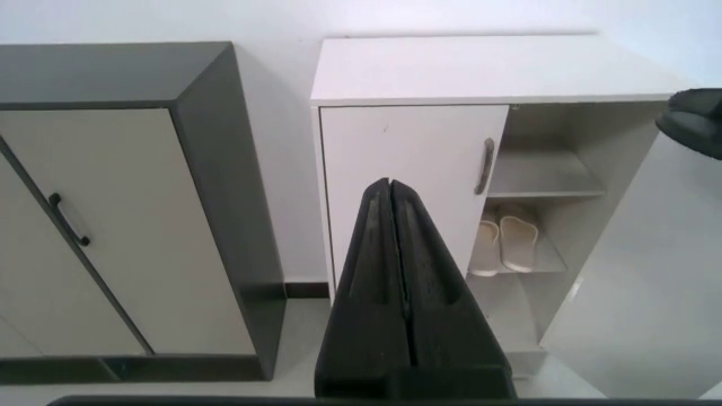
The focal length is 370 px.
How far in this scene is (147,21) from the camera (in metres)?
0.665

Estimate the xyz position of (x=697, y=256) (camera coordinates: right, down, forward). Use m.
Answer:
(0.497, 0.071, 0.557)

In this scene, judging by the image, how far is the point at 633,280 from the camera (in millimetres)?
645

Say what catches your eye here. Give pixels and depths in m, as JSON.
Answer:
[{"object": "white slippers", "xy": [504, 244], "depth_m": 0.822}]

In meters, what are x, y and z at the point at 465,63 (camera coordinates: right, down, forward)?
(0.158, -0.216, 0.565)

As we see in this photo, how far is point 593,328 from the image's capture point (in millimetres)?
748

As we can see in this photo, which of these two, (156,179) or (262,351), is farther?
(262,351)

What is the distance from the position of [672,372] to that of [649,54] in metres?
0.592

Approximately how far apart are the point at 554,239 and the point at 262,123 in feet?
2.207

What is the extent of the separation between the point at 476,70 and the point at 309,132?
0.381m

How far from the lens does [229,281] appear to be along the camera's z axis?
697 mm

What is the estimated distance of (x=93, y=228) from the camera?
0.616 meters

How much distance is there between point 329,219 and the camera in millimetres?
597

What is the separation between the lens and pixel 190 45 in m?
0.669

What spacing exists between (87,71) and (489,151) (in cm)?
60.1

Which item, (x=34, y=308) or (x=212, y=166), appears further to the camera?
(x=34, y=308)

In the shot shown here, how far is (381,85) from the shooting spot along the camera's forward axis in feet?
1.647

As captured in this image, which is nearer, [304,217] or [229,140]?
[229,140]
